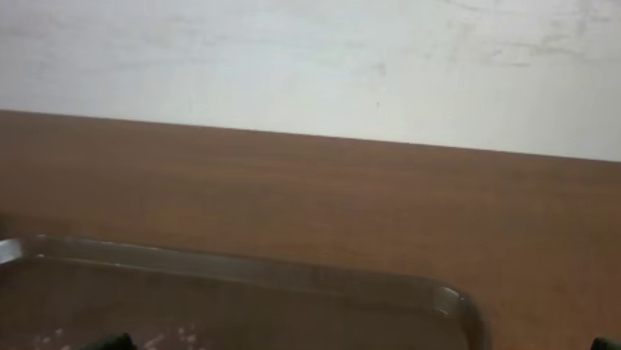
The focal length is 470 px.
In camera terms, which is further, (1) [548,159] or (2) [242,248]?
(1) [548,159]

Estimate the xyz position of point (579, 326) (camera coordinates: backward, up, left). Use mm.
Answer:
(-322, -112, -199)

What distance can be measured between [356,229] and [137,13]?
0.424m

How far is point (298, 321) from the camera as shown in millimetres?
337

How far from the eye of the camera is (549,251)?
40.4 centimetres

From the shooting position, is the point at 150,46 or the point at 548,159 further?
the point at 150,46

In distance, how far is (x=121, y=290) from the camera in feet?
1.232

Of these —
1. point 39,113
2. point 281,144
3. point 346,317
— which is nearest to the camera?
point 346,317

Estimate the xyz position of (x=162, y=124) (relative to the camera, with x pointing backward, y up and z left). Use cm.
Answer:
(-70.4, 7.3, 21.2)

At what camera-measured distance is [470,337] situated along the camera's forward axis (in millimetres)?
312

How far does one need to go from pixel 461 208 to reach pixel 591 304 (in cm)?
16.2

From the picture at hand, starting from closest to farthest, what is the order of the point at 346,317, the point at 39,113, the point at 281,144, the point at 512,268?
the point at 346,317
the point at 512,268
the point at 281,144
the point at 39,113

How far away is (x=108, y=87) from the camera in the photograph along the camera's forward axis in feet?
2.297

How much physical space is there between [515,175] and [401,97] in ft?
0.571

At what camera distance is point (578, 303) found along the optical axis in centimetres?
34.4

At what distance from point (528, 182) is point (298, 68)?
0.320 metres

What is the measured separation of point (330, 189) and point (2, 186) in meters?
0.358

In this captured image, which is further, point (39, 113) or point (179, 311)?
point (39, 113)

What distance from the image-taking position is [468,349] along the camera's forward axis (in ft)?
1.001

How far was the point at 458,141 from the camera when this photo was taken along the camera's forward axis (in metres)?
0.610

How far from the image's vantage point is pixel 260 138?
0.648m

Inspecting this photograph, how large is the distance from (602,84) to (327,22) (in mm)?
344

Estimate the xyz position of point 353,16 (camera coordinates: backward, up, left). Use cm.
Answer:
(-57.3, 19.4, -5.4)
